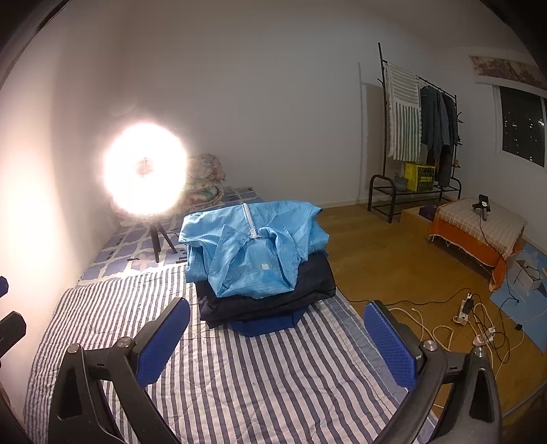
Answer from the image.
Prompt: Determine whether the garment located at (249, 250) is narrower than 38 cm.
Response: Yes

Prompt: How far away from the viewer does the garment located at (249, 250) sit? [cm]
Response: 42.4 cm

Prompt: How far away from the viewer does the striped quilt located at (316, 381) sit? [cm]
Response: 31.5 cm

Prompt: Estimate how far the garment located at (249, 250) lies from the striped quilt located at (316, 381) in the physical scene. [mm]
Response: 292 mm

